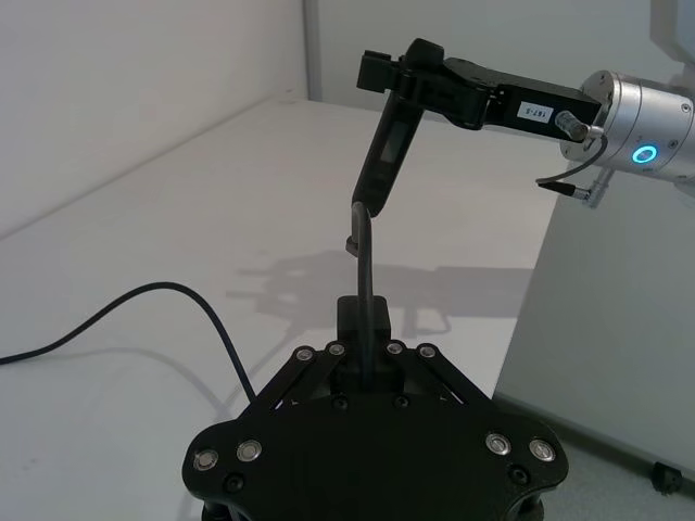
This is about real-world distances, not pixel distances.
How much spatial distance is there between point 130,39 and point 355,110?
48.1 cm

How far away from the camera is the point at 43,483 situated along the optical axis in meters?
0.257

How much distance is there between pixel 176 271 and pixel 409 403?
364 mm

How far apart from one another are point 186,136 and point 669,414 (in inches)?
44.98

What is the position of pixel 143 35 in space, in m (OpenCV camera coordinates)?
(-0.269, -0.301, 0.562)

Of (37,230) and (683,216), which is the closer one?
(37,230)

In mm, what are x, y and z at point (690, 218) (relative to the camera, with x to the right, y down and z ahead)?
(594, -74, 731)

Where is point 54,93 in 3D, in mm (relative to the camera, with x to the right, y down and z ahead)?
(-329, -190, 478)

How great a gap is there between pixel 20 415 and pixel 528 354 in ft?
3.377

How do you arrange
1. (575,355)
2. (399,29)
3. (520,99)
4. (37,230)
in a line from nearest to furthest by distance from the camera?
(520,99) → (37,230) → (399,29) → (575,355)

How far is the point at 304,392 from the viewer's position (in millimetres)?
136

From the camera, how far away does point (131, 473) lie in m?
0.266

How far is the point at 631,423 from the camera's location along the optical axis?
99.8 centimetres

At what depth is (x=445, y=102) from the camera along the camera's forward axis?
0.825 feet

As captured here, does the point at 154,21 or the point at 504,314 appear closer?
the point at 504,314

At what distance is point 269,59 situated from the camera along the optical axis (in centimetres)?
84.4

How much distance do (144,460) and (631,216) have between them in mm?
850

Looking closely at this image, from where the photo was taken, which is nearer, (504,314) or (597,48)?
(504,314)

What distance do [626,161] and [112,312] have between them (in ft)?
1.355

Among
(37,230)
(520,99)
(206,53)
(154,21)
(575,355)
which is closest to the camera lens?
(520,99)

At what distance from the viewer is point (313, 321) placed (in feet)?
1.275

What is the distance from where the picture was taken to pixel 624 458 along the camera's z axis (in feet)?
3.568

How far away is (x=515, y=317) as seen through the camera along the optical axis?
0.376 metres
